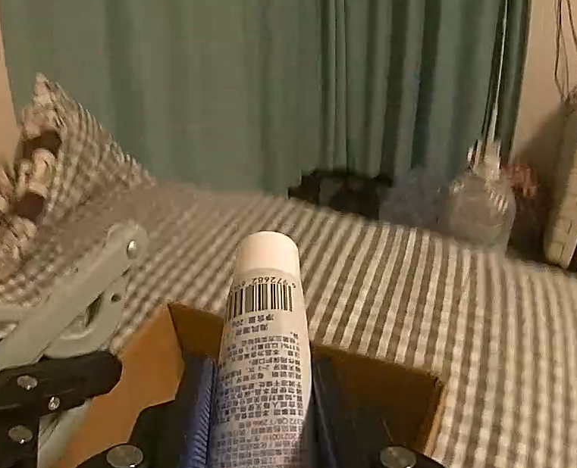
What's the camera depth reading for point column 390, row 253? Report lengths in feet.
1.9

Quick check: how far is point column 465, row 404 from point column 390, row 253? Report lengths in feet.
0.8

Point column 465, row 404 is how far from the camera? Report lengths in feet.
1.2

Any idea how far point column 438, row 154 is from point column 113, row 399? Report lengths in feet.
6.8

